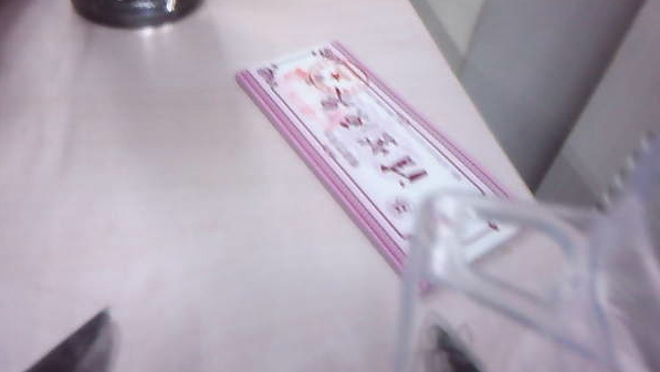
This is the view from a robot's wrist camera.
What direction, left or right, puts the gripper in line with the pink card at <367, 143>?
[A] left
[B] right
Answer: [B]
Going 8 centimetres along the direction the fingers point: short of the pink card at <367, 143> still?
[A] Yes
[B] No
Answer: [A]
